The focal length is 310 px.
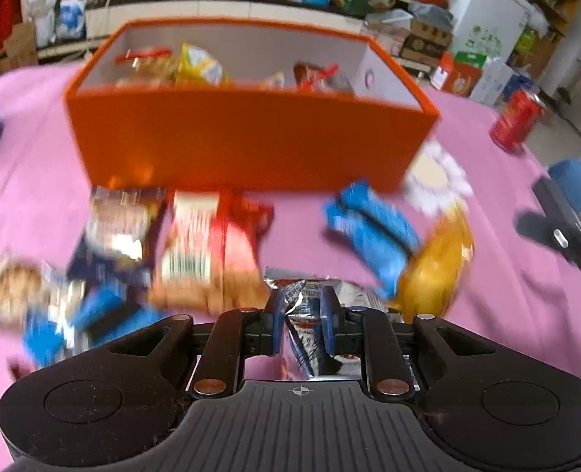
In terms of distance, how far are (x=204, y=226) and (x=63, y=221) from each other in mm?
137

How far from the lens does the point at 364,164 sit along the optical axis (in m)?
0.250

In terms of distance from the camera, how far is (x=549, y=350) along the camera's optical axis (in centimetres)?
21.8

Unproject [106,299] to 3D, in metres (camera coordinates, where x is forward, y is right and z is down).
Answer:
(0.151, -0.104, 0.037)

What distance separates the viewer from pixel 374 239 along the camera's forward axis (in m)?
0.226

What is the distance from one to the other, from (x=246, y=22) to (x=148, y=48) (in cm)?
11.1

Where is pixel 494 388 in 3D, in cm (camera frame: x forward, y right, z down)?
(5.3, 4.5, 3.5)

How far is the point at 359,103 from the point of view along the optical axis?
0.644 ft

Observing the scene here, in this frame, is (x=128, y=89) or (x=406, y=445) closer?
(x=406, y=445)

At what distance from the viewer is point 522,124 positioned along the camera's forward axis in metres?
0.384

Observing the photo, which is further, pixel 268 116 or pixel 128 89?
pixel 268 116

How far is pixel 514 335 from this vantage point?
8.80 inches

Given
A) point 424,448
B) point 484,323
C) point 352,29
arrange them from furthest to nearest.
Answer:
1. point 352,29
2. point 484,323
3. point 424,448

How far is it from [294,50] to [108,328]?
1.064 ft

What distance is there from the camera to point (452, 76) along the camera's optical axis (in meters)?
1.435

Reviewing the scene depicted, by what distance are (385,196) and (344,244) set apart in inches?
3.12

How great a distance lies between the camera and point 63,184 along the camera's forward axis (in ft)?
0.759

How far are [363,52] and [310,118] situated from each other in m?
0.195

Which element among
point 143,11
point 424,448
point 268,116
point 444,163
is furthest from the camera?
point 143,11

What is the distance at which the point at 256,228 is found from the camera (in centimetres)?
21.4

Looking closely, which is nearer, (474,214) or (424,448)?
(424,448)

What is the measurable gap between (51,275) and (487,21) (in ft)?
7.011

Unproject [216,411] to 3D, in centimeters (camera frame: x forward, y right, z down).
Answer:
(5.4, -1.5, 3.5)
